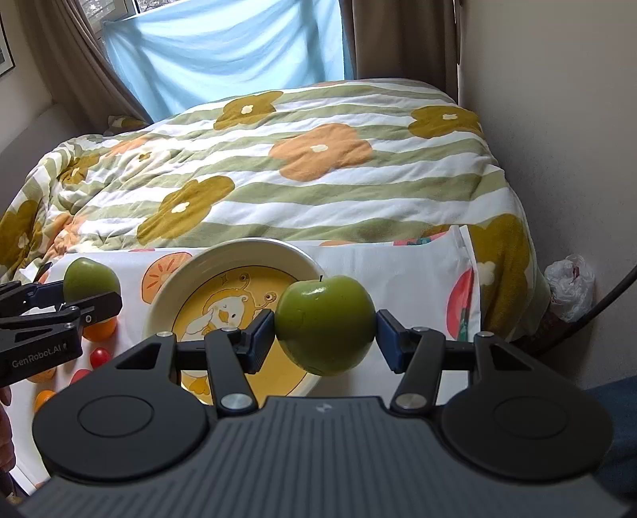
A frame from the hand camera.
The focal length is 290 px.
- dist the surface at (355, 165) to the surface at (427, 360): 0.705m
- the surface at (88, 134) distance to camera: 1.210m
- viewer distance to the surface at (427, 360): 0.076m
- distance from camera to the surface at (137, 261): 0.376m
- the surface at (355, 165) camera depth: 0.738m
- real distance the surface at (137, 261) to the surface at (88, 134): 1.493m
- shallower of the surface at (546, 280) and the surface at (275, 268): the surface at (275, 268)
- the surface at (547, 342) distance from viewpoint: 0.470m
